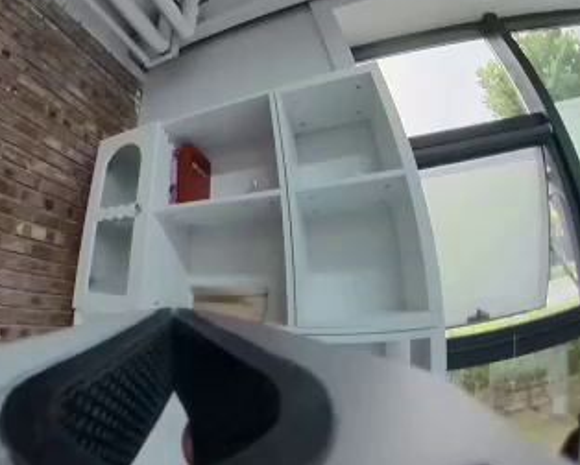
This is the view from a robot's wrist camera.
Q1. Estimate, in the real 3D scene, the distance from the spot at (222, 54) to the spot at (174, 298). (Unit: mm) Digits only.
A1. 1234

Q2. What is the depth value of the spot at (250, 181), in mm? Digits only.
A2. 992

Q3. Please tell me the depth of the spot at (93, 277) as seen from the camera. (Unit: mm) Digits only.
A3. 741

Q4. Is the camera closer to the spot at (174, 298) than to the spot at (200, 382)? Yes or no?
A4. no

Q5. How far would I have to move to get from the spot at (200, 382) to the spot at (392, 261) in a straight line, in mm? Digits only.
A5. 812

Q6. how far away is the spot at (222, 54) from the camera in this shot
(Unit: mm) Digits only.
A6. 1264

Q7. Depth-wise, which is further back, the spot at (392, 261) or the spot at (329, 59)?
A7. spot at (329, 59)

